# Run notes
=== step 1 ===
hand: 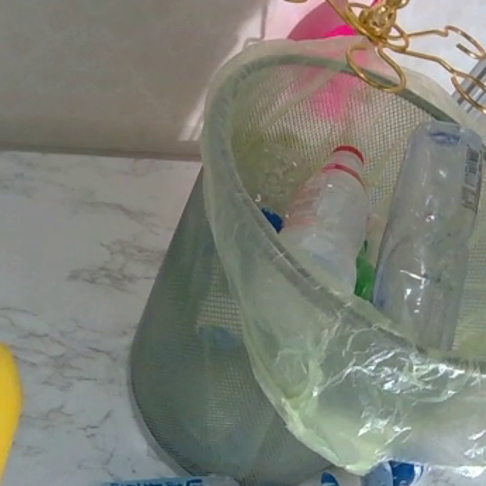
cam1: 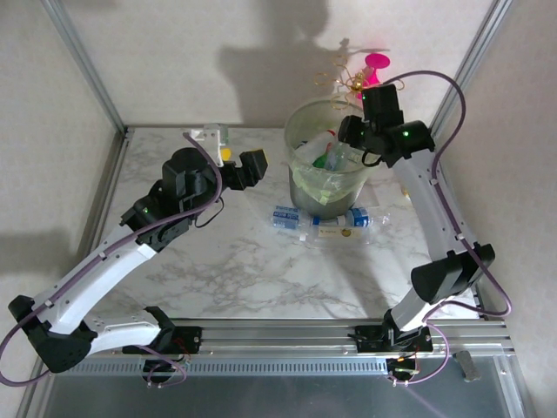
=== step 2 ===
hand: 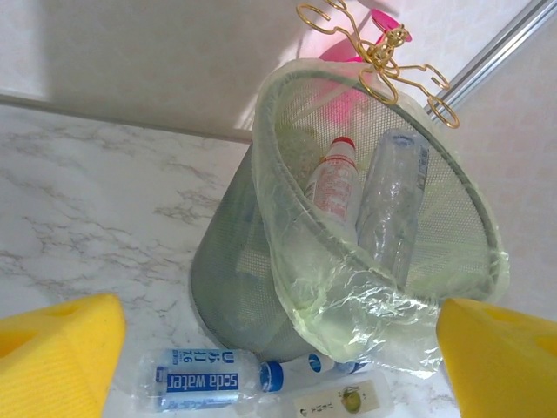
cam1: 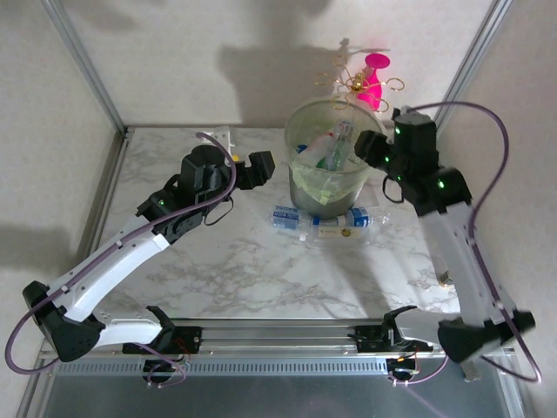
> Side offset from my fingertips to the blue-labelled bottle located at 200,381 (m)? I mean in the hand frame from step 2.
left by 0.082 m
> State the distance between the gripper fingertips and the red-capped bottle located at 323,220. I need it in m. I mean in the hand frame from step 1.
roughly 0.252 m
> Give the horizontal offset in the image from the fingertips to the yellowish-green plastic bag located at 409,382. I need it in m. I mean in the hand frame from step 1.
right by 0.063 m
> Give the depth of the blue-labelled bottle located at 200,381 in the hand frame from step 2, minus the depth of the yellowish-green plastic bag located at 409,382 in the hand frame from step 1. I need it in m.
0.093 m
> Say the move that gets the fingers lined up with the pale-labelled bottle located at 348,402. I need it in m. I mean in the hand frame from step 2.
right by 0.082 m; down by 0.333 m
